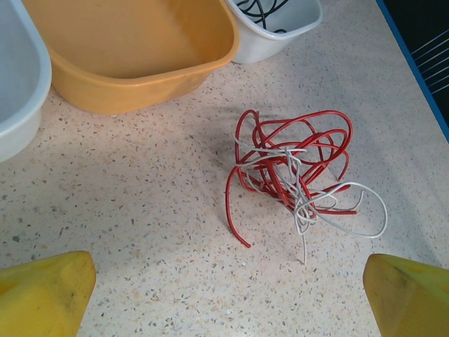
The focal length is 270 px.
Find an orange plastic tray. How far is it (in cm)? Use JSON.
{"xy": [125, 56], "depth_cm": 25.4}
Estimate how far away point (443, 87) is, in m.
0.61
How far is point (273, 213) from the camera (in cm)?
27.9
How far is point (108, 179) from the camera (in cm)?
21.3
